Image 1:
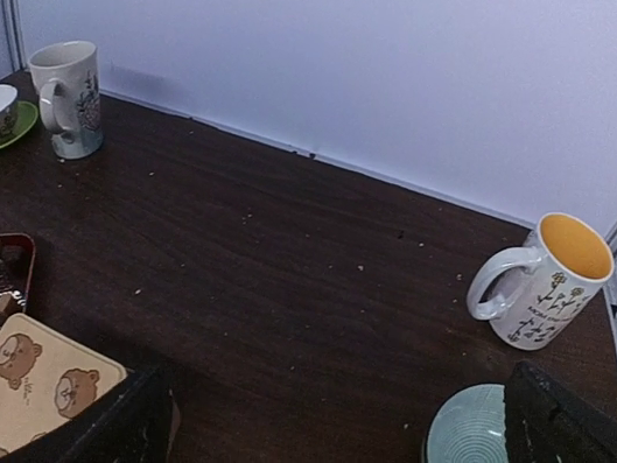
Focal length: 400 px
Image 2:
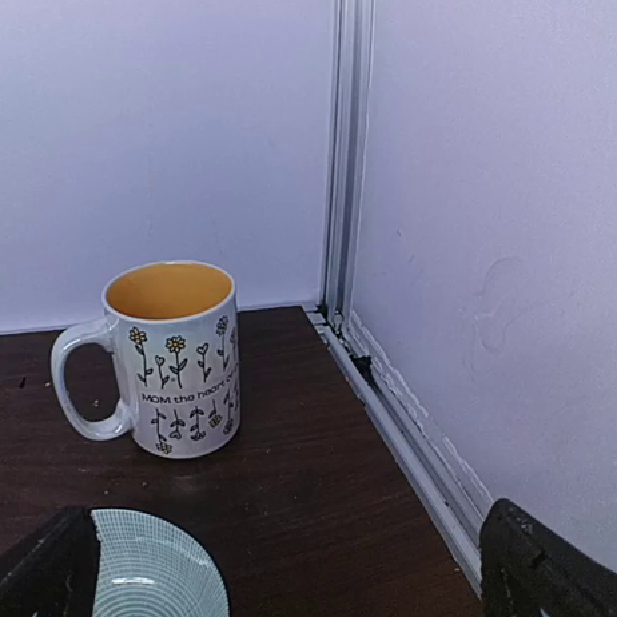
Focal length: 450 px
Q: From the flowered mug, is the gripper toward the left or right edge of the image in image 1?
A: left
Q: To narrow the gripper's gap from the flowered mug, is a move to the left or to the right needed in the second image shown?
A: left
